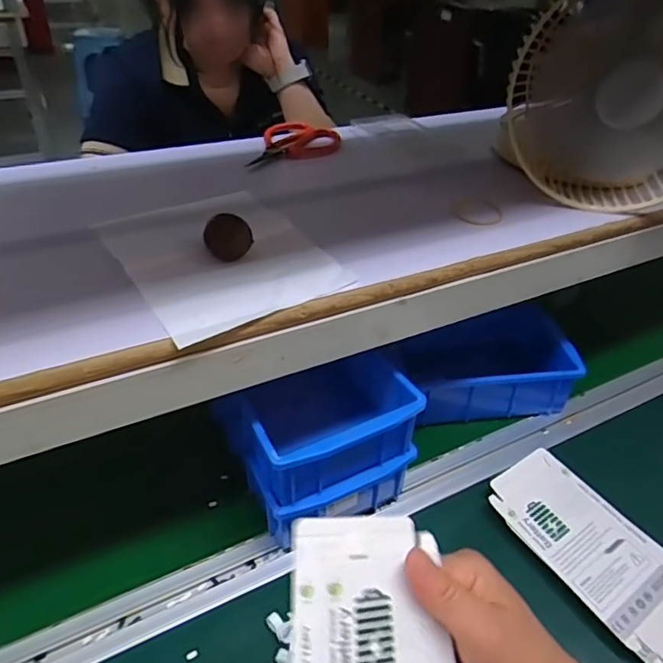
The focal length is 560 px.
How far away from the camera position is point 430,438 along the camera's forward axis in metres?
0.595

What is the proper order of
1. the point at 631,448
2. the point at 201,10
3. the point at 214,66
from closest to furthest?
the point at 631,448 < the point at 201,10 < the point at 214,66

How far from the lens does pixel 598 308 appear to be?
1.088 metres

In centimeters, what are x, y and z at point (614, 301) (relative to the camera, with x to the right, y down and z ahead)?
(54.6, -5.8, 104.9)

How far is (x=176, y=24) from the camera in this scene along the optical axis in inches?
32.21

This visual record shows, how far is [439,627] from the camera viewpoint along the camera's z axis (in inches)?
11.67

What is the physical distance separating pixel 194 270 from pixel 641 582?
42.0 cm

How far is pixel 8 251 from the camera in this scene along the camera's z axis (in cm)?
41.0

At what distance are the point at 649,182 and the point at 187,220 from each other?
0.411 metres

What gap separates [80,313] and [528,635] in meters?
0.318

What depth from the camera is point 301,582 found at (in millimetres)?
285

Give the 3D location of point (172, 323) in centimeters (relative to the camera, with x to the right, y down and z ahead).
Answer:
(-9.5, -0.5, 34.5)

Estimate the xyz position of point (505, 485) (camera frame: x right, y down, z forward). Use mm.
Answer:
(158, 139, 505)

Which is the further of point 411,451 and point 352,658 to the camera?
point 411,451

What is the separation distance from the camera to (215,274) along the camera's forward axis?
0.392 m

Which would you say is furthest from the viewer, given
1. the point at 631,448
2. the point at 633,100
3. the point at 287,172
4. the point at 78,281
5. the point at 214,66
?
the point at 214,66

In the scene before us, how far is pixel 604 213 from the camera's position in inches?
19.01

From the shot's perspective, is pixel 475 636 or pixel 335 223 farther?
pixel 335 223

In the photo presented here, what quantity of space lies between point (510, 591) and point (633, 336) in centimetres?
87.9

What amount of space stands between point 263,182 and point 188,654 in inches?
15.20

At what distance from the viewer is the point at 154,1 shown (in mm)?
824

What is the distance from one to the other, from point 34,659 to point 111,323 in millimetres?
257

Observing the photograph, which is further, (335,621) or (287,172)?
(287,172)
